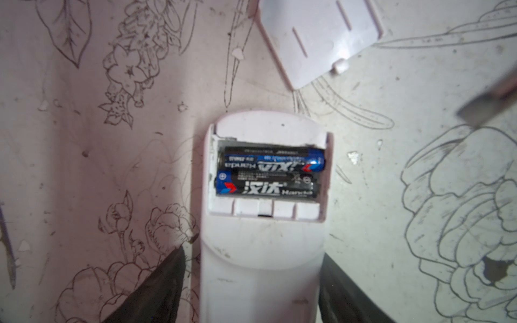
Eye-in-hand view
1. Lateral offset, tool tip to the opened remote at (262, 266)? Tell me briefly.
It comes to 7 mm right.
